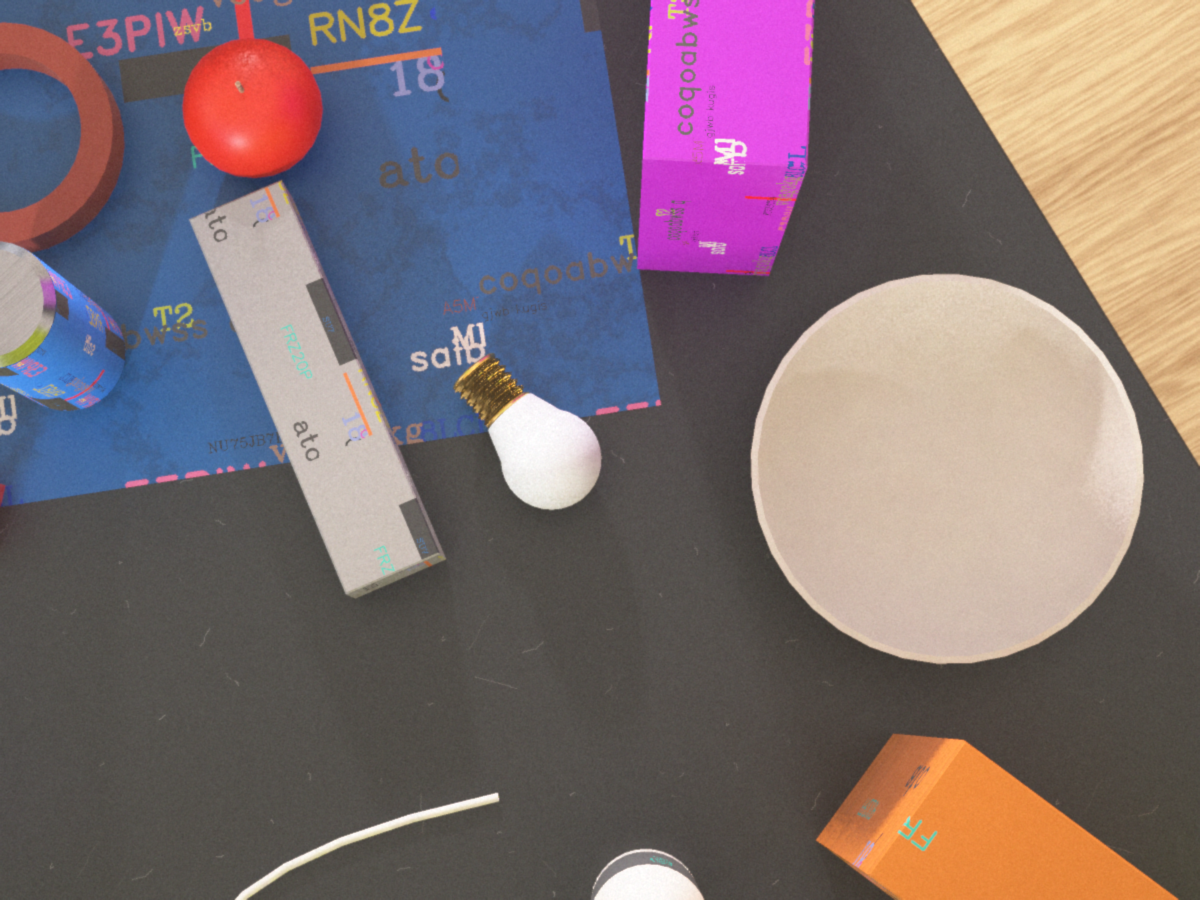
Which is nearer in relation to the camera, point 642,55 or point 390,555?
point 390,555

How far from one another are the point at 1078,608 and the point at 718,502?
17.1cm

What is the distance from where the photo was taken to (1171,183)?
196.4cm

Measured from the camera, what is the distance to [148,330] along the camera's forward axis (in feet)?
3.302

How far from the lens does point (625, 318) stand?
100.6 centimetres

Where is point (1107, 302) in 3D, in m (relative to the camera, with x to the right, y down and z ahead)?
(0.462, -0.134, 1.952)

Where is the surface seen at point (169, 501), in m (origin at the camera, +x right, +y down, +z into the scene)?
(-0.200, 0.024, 0.997)

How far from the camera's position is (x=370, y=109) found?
1.018 metres

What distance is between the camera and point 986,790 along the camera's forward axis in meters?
0.780

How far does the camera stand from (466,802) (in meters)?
0.976

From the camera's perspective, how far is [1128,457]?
0.948 meters

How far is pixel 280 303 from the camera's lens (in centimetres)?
97.1

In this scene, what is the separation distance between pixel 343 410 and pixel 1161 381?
116.1 centimetres

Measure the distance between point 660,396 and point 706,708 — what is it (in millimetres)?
146

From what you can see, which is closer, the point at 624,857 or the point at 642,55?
the point at 624,857

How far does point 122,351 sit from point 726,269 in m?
0.283

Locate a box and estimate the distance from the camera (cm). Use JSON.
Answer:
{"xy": [317, 390], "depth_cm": 96.6}

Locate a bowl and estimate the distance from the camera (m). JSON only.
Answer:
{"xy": [947, 468], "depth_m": 0.992}
